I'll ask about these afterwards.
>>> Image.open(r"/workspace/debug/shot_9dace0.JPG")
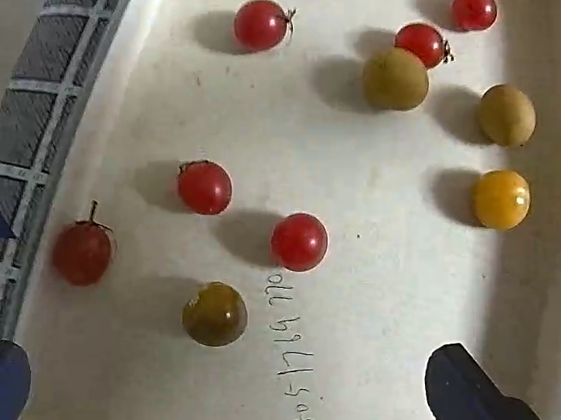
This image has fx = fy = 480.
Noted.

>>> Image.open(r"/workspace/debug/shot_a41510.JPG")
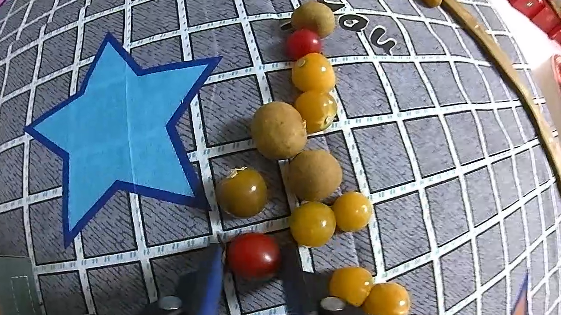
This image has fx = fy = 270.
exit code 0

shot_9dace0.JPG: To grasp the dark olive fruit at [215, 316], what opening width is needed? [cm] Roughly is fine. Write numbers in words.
Two centimetres
